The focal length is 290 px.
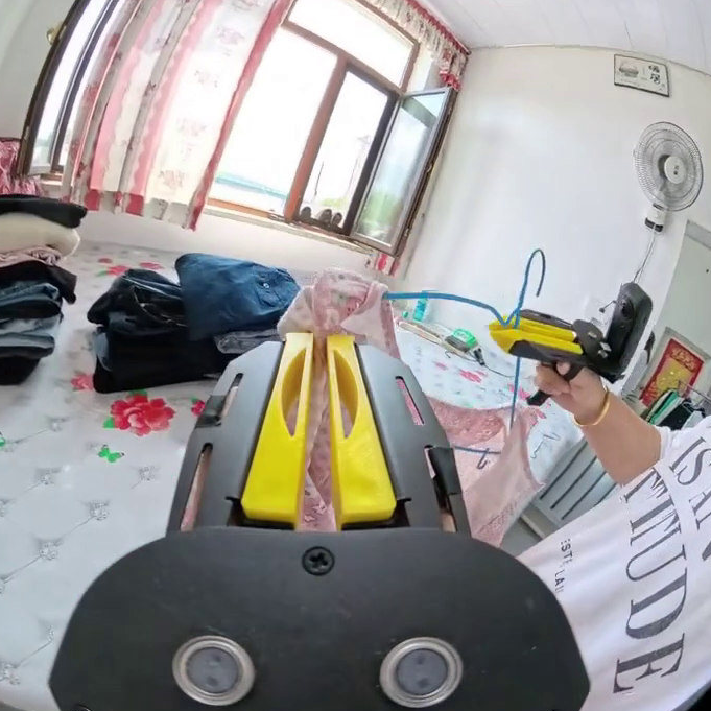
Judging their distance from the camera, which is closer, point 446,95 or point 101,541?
point 101,541

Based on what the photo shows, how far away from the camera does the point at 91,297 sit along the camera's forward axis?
0.831m

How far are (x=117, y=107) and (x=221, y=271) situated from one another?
1.361m

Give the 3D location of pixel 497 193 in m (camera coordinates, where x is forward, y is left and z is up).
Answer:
(1.641, -0.958, 1.031)

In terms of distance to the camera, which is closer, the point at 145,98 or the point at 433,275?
the point at 145,98

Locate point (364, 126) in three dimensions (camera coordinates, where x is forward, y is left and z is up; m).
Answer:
(1.880, -0.115, 1.771)

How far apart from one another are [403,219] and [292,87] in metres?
1.224

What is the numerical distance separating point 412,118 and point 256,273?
2.044m

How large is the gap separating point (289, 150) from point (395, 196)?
847 mm

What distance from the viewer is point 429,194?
1.936 m

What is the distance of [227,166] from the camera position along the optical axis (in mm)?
1541

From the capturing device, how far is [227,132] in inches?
50.20

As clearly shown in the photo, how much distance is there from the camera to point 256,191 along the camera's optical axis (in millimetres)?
1758

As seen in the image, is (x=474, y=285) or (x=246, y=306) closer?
(x=246, y=306)

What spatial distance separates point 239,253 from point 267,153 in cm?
73.7

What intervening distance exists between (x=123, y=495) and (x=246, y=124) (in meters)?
2.053

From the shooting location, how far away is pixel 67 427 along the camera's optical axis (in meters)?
0.400

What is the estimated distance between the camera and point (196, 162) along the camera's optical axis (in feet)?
4.245

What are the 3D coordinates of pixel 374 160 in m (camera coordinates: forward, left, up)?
(1.997, -0.178, 1.513)

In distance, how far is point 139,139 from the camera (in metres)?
1.010

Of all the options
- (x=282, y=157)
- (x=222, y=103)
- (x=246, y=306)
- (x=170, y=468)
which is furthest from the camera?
(x=282, y=157)

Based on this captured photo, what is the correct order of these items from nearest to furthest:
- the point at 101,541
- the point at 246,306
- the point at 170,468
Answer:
the point at 101,541
the point at 170,468
the point at 246,306

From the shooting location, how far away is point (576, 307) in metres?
1.380
